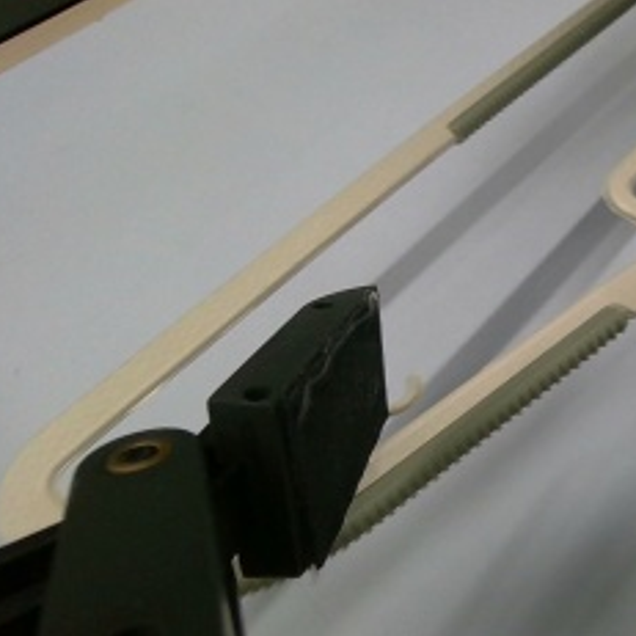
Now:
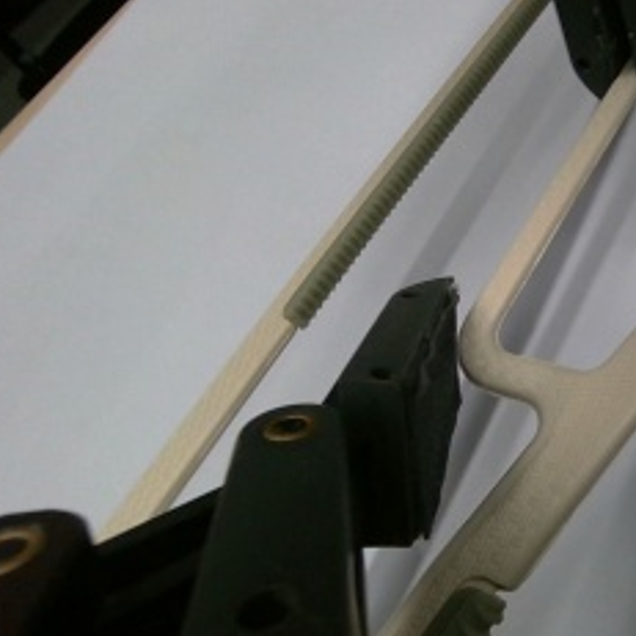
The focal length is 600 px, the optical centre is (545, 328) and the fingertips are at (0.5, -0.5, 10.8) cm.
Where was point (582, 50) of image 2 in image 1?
out of view
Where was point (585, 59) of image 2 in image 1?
out of view
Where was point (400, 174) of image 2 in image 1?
[538, 66]
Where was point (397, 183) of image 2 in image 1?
[535, 71]
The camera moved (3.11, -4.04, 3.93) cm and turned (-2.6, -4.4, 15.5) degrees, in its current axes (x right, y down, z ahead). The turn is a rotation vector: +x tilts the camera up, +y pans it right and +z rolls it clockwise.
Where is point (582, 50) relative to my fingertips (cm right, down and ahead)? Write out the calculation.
Same point in image 1: out of view, so can't triangulate
Depth by eye ≈ 12.3 cm
Right of the camera = (x − centre x) × depth ÷ focal length = (582 − 545) × 12.3 ÷ 600 = 0.8 cm
Down from the camera = (y − centre y) × depth ÷ focal length = (50 − 328) × 12.3 ÷ 600 = -5.7 cm
From the fingertips = (right, down, depth) − fingertips = (0.8, -5.7, 12.3) − (0.5, -0.5, 10.8) = (0.3, -5.2, 1.5) cm
Between the fingers? no
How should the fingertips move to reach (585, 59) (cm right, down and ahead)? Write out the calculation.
Same point in image 1: out of view, so can't triangulate
Depth by eye ≈ 12.5 cm
Right of the camera = (x − centre x) × depth ÷ focal length = (585 − 545) × 12.5 ÷ 600 = 0.8 cm
Down from the camera = (y − centre y) × depth ÷ focal length = (59 − 328) × 12.5 ÷ 600 = -5.6 cm
From the fingertips = (right, down, depth) − fingertips = (0.8, -5.6, 12.5) − (0.5, -0.5, 10.8) = (0.3, -5.1, 1.7) cm
Between the fingers? no
